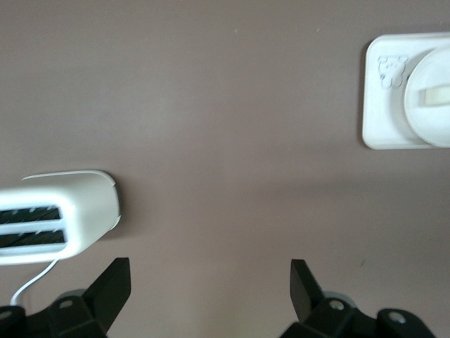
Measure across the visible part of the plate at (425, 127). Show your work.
Physical span ≈ 17.3 cm
Edges: (427, 55), (427, 142)
Apparent span = 142 − 55 = 87 px
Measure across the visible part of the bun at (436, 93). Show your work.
Physical span ≈ 3.6 cm
Edges: (436, 87), (438, 105)
Apparent span = √((438 − 436)² + (105 − 87)²) = 18 px
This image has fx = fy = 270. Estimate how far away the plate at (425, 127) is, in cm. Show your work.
Distance from the camera = focal length × physical span ÷ apparent span = 270 × 17.3 ÷ 87 = 53.7 cm
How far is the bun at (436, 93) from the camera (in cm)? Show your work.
Distance from the camera = focal length × physical span ÷ apparent span = 270 × 3.6 ÷ 18 = 54.0 cm
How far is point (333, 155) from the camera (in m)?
0.579
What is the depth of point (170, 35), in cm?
54.3
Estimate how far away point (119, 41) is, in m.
0.545
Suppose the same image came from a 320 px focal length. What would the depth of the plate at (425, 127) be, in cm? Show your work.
Distance from the camera = focal length × physical span ÷ apparent span = 320 × 17.3 ÷ 87 = 63.6 cm
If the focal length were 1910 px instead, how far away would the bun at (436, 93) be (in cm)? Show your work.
Distance from the camera = focal length × physical span ÷ apparent span = 1910 × 3.6 ÷ 18 = 382.0 cm
